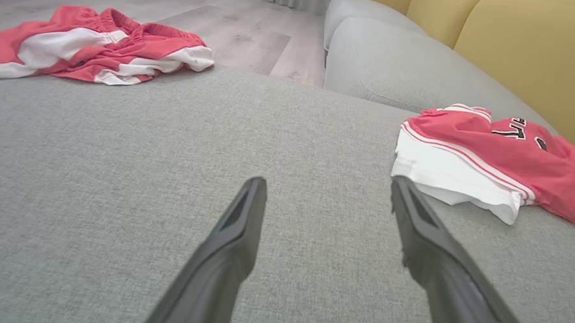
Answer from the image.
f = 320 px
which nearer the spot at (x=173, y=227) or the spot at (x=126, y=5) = spot at (x=173, y=227)
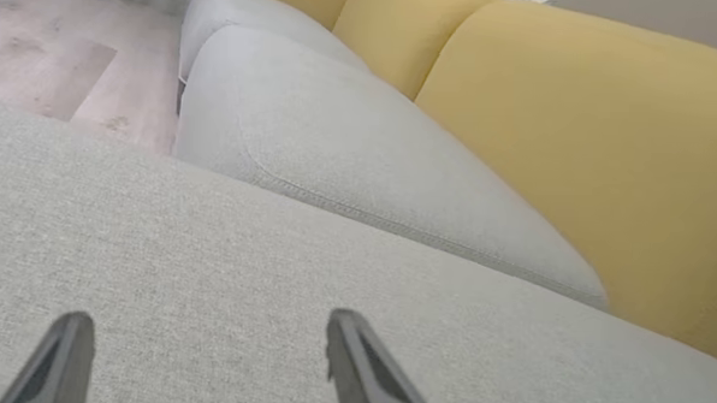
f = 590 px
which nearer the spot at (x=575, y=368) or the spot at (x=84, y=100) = spot at (x=575, y=368)
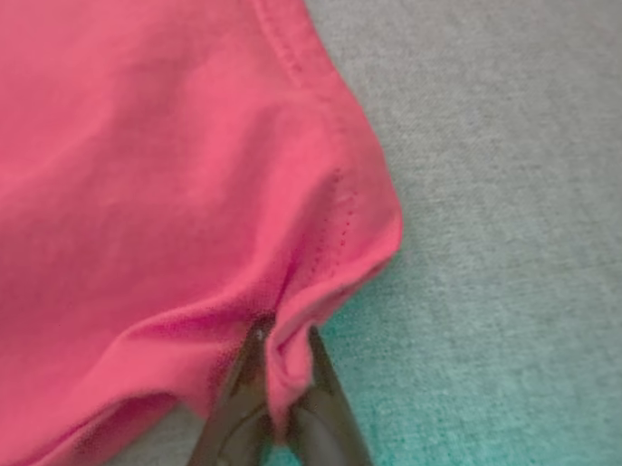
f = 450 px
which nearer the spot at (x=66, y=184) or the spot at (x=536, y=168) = spot at (x=66, y=184)
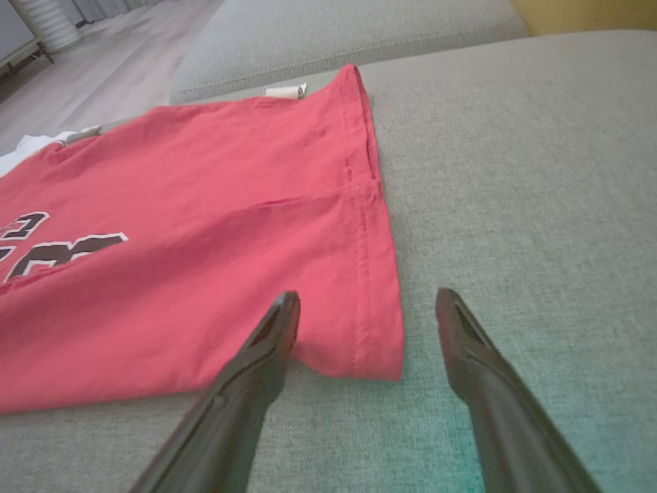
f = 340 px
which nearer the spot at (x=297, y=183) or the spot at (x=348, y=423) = spot at (x=348, y=423)
